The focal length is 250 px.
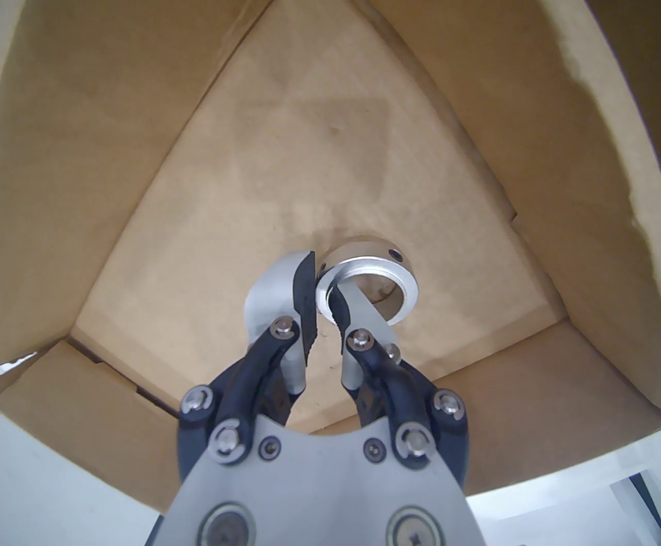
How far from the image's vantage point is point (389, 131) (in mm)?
99

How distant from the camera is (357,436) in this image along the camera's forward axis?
0.061 meters

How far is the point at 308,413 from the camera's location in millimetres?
195

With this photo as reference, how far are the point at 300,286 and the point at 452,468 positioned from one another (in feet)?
0.229

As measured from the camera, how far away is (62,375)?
177 millimetres

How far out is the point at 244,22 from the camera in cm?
8.5

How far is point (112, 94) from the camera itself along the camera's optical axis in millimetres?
78

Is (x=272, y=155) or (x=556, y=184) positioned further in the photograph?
(x=272, y=155)

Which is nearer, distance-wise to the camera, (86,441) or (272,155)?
(272,155)

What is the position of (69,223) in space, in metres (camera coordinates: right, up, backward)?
(-0.121, 0.025, -0.110)

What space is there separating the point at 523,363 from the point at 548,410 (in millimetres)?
27

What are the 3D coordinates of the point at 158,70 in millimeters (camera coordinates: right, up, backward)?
(-58, 73, -81)

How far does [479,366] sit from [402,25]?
0.554 feet

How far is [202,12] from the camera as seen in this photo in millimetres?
74

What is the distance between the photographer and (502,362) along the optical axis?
0.453 ft

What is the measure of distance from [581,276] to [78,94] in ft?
0.607

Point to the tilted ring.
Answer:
[358,249]

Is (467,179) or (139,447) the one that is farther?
(139,447)
